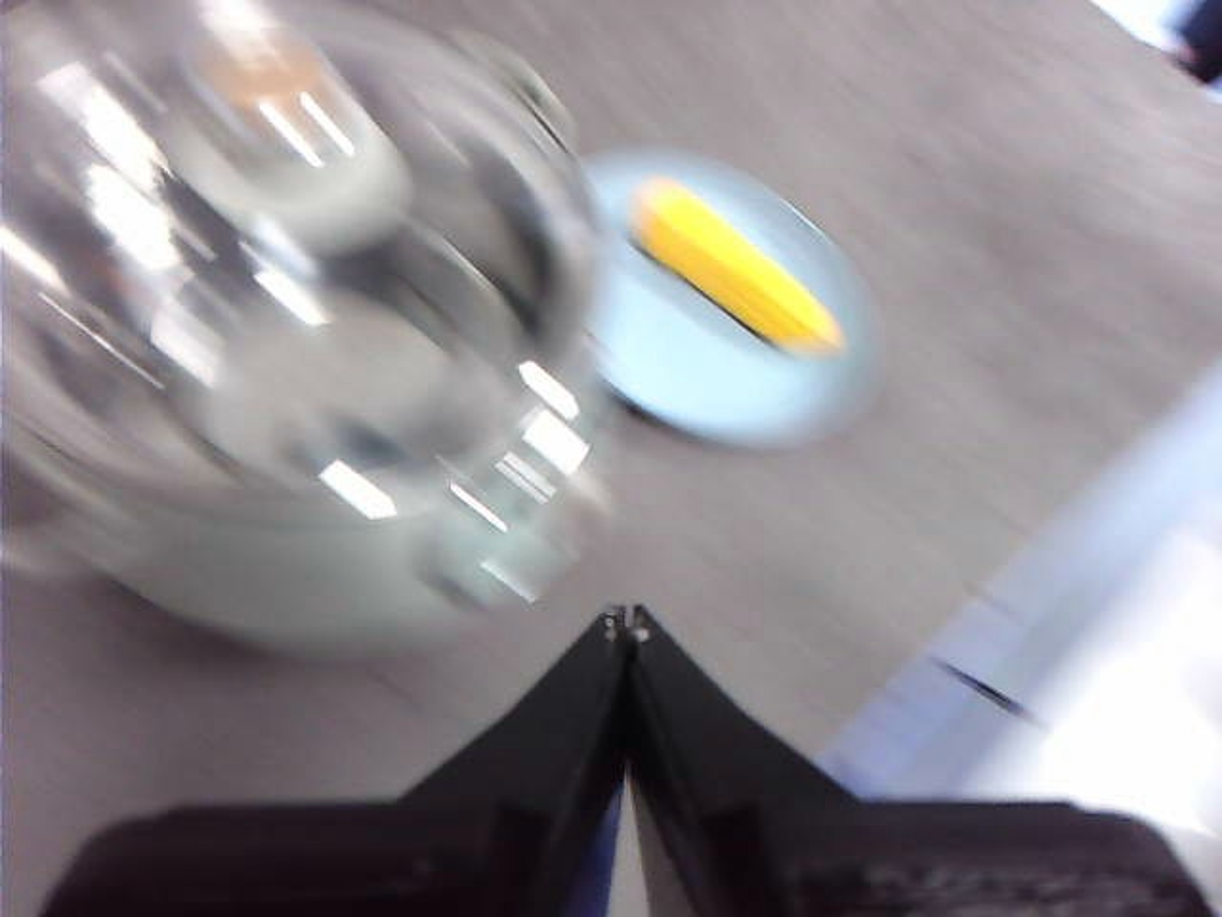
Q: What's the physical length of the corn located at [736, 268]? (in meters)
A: 0.152 meters
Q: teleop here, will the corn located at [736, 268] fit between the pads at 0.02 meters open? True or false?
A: False
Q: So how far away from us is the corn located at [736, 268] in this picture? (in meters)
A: 0.512 meters
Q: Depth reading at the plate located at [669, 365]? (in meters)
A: 0.506 meters
